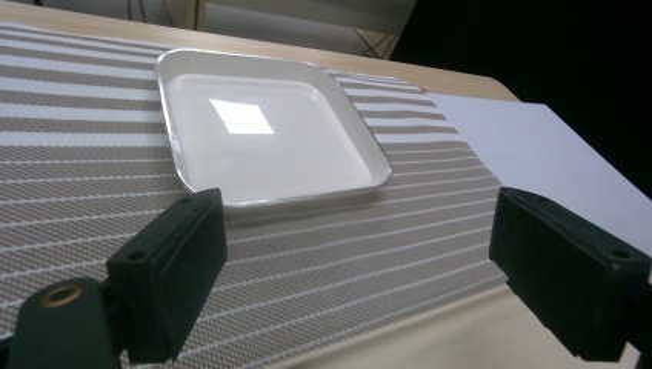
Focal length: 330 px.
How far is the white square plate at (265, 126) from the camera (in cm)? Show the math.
Real size ≈ 14.9 cm
Edge pixels: (169, 134), (356, 111)
Size in the image = sqrt((356 - 169)^2 + (134 - 111)^2) = 188 px
Distance from the camera = focal length * real size / size in the image = 330 * 14.9 / 188 = 26.2 cm
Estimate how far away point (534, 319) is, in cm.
22.6
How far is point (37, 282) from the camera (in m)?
0.141
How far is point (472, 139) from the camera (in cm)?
37.2
